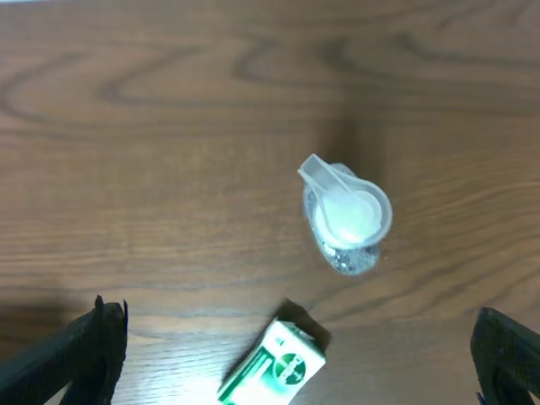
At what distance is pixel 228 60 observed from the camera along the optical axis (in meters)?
0.375

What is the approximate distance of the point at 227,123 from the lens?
369mm

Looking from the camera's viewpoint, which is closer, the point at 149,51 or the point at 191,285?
the point at 191,285

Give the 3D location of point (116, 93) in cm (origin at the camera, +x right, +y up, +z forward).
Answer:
(-15.3, 10.9, 37.8)

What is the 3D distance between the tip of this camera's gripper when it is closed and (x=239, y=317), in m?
0.269

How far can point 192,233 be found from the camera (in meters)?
0.360

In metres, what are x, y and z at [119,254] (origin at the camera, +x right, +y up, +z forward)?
(-0.143, -0.050, 0.363)

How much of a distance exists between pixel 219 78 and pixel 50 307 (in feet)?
0.906

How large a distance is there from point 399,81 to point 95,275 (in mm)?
357

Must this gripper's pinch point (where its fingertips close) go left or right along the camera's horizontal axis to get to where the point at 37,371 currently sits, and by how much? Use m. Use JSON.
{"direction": "left", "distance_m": 0.049}

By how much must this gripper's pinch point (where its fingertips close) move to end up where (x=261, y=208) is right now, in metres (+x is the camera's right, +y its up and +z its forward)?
(-0.015, 0.028, 0.264)

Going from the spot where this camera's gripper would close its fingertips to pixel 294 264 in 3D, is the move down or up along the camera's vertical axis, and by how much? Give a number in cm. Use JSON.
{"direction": "down", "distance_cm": 2.6}

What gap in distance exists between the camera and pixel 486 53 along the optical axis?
0.360m

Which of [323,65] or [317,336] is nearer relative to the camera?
[317,336]

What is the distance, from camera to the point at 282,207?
35.7 centimetres

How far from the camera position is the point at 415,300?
34.1cm

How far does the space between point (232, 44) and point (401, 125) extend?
191 millimetres

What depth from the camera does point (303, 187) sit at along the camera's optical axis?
35.8cm

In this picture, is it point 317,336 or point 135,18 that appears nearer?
point 317,336

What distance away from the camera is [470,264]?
0.341 m

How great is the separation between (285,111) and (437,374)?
29.3cm

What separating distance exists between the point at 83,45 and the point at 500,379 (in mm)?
438

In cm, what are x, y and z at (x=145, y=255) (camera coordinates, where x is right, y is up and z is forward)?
(-11.8, -5.1, 36.1)

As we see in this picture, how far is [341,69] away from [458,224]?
195 millimetres

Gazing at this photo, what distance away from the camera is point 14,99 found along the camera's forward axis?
383mm
